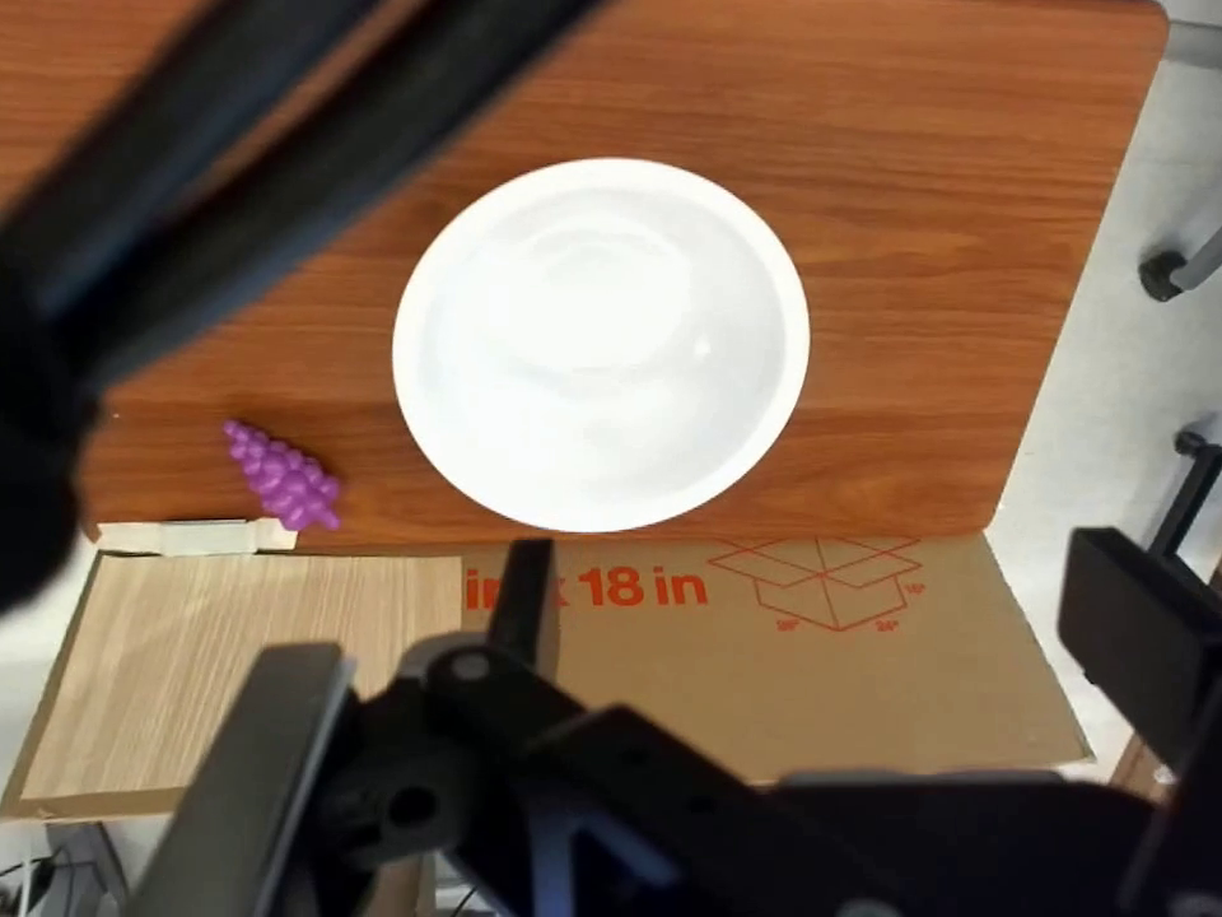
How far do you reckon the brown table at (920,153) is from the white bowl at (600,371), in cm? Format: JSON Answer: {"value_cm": 21.1}
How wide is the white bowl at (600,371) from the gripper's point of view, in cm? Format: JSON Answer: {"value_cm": 20.6}
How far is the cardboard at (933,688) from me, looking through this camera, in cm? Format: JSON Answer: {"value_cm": 57.1}
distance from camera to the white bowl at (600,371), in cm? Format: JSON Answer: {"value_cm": 54.3}
